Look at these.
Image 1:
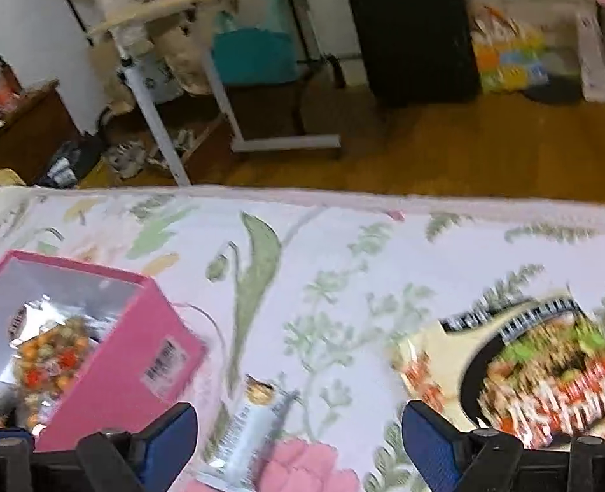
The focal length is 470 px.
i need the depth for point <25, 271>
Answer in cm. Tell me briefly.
Looks like 53.8 centimeters.
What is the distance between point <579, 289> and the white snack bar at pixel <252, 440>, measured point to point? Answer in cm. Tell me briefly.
Straight line: 30.5 centimeters.
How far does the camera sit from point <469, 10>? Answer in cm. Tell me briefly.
I'd say 144.9 centimeters.
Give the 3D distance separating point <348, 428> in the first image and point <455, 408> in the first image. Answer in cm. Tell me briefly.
Straight line: 9.2 centimeters.
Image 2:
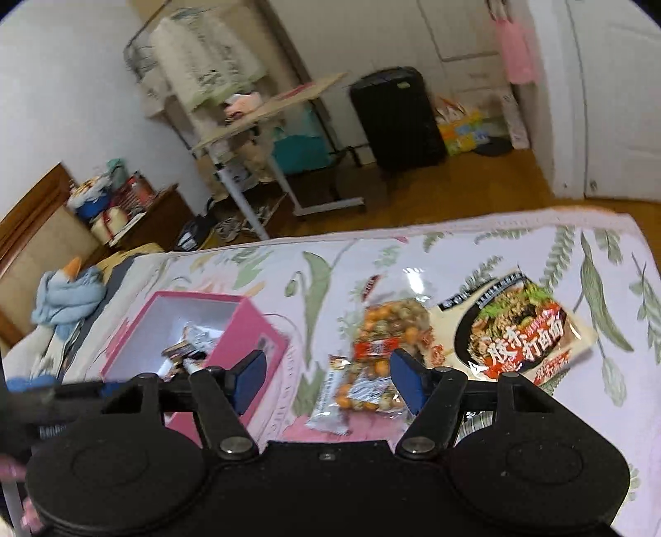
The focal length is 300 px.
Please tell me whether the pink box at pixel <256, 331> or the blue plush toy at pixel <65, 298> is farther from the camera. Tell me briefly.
It's the blue plush toy.
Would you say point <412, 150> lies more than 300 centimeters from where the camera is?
No.
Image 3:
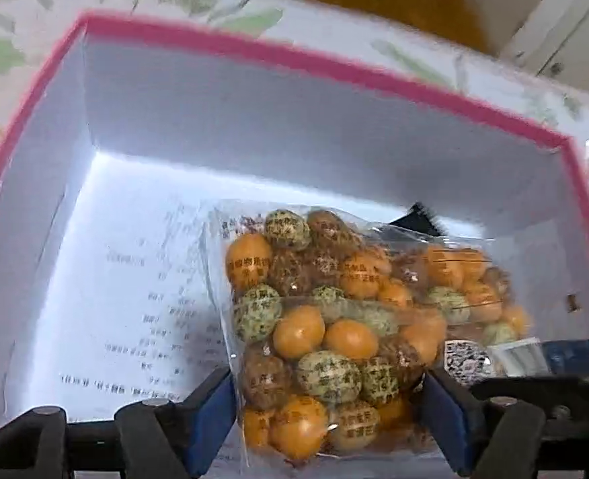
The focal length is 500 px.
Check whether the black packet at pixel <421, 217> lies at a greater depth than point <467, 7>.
No.
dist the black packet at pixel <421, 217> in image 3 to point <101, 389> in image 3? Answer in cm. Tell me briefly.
Straight line: 22.5 centimeters.
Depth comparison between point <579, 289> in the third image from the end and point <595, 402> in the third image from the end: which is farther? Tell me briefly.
Looks like point <579, 289> in the third image from the end.
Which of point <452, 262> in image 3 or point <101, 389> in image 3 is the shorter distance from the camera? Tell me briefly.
That would be point <452, 262> in image 3.
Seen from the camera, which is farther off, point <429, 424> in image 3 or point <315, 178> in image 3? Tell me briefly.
Probably point <315, 178> in image 3.
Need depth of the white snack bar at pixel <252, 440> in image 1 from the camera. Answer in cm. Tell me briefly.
The camera is 32.7 centimeters from the white snack bar at pixel <252, 440> in image 1.
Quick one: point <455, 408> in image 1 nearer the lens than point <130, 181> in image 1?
Yes.
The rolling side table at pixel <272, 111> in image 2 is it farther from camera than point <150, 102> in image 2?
No.
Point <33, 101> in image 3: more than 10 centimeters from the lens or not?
Yes.
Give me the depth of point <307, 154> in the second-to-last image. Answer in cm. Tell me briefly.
154.3 centimeters.
